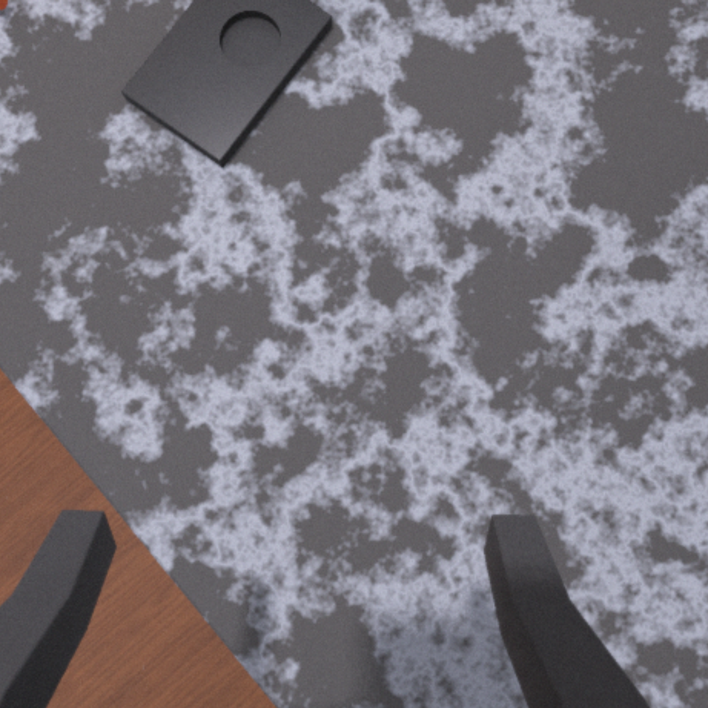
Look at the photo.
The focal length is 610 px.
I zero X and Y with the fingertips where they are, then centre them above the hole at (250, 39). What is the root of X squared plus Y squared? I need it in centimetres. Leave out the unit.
23.0
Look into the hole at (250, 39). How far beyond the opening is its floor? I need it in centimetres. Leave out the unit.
0.5
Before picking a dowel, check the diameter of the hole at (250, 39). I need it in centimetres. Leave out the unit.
3.2
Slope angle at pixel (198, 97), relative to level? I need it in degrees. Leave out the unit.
0
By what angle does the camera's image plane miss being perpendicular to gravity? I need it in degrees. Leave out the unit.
7
